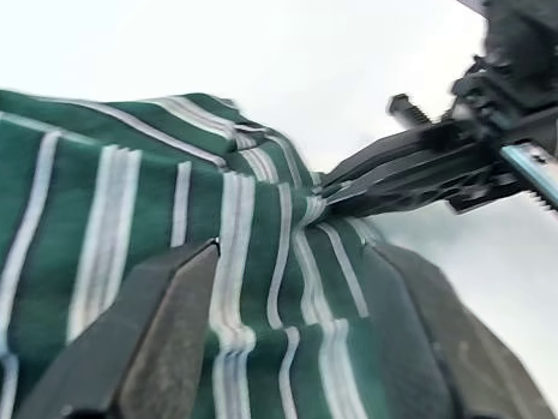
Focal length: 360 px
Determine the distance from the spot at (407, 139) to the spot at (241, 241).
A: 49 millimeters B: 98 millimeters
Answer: B
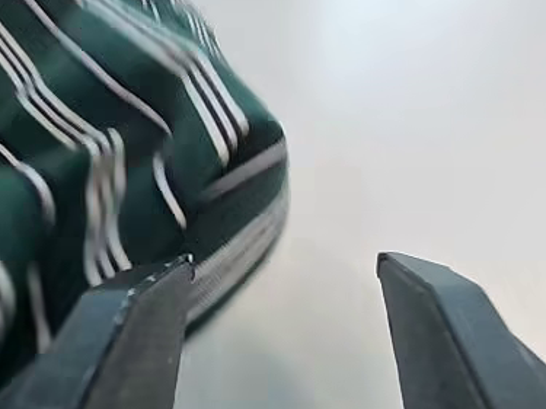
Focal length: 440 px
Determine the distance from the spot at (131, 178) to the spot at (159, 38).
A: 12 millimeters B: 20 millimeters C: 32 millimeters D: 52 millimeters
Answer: D
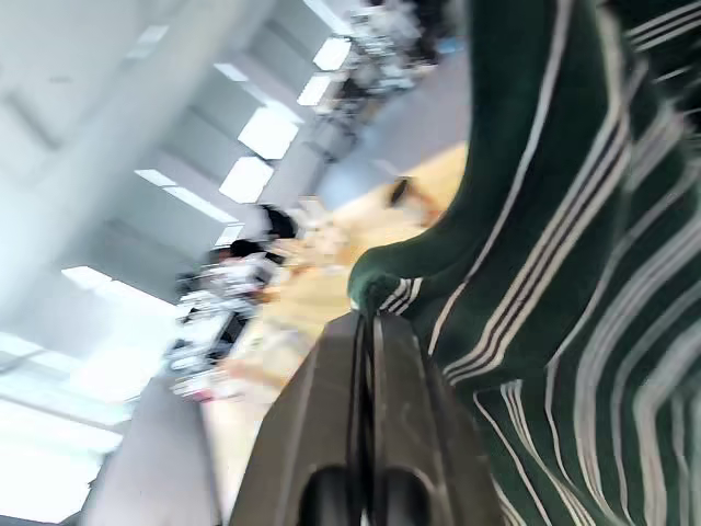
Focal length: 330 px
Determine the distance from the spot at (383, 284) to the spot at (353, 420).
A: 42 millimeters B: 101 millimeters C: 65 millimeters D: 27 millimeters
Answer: A
